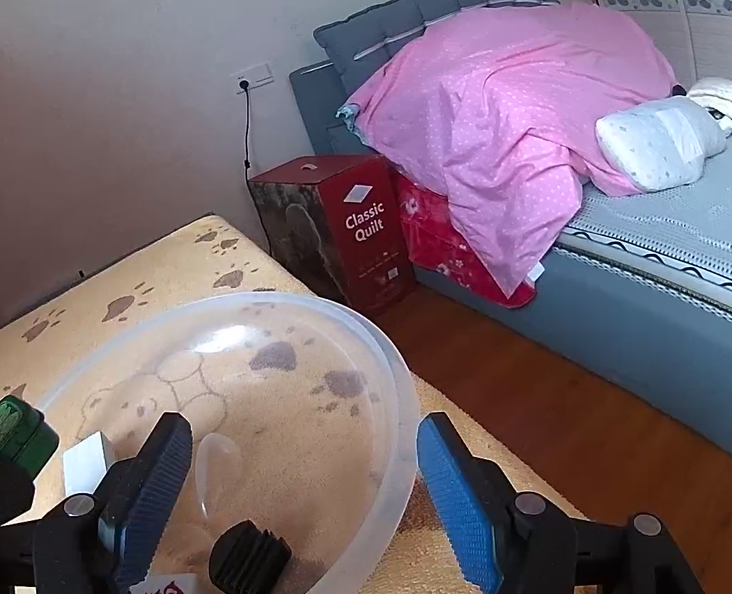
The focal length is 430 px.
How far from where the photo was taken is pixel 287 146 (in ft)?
5.570

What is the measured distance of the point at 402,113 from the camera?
1272mm

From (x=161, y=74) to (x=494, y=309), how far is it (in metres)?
1.450

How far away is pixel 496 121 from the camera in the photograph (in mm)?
963

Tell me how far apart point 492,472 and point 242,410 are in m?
0.162

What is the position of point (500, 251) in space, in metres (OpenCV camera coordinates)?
(0.359, -0.121, 1.102)

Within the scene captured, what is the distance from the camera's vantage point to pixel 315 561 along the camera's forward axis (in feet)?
0.456

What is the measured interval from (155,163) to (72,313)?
1.276m

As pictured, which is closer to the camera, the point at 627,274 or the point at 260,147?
the point at 627,274

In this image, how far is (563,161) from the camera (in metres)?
0.905

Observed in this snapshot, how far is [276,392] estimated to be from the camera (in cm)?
22.4

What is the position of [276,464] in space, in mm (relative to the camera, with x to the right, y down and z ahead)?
(-39, 77, 183)

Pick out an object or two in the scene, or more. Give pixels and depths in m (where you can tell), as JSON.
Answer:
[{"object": "black ribbed cap", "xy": [249, 560], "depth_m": 0.129}, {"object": "white block", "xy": [89, 460], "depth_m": 0.177}, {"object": "bowl", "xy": [391, 409]}, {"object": "pink quilt", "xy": [505, 115], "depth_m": 0.934}]

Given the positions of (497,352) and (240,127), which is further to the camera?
(240,127)

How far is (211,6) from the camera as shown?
1341 mm

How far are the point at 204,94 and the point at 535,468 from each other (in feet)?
5.406

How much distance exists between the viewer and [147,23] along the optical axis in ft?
4.062

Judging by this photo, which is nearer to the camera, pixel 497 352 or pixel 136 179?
pixel 497 352
